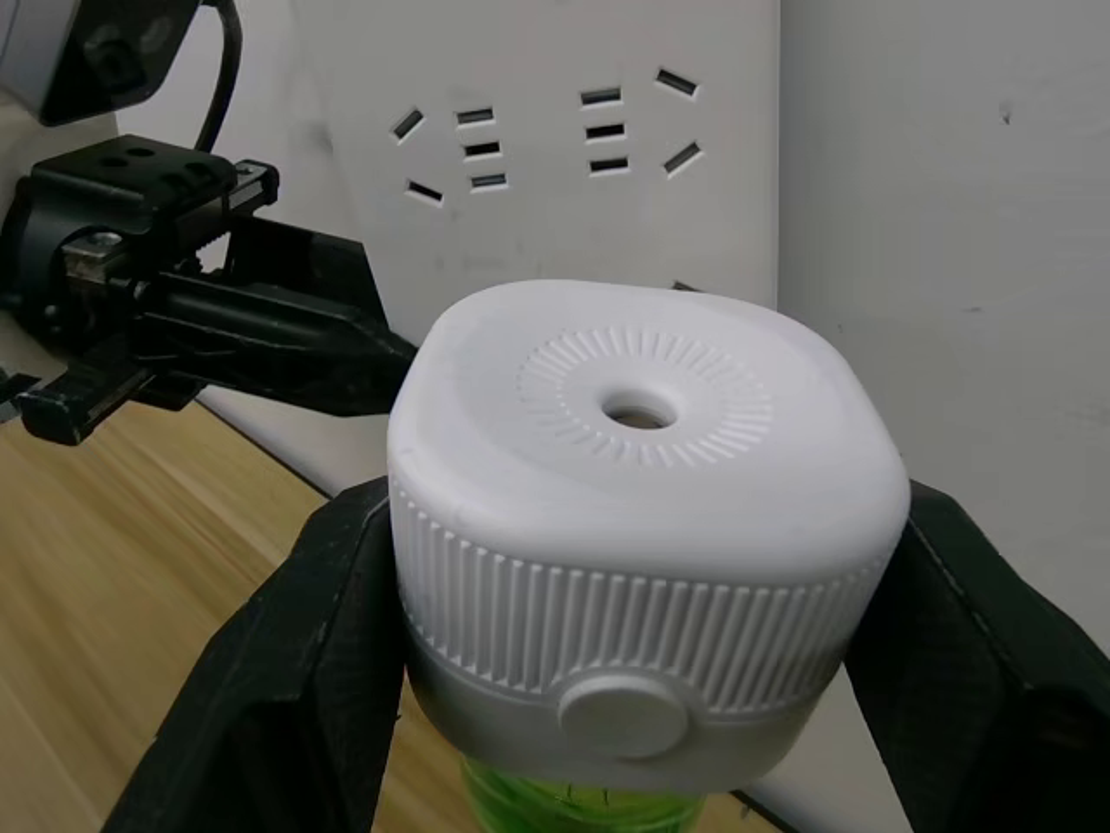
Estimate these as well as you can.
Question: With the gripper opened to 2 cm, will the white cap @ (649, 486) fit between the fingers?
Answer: no

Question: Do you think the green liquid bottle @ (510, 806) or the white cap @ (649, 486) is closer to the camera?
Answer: The white cap is in front.

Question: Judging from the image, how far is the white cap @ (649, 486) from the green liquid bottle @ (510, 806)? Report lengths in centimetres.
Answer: About 6.0 cm, straight-line.

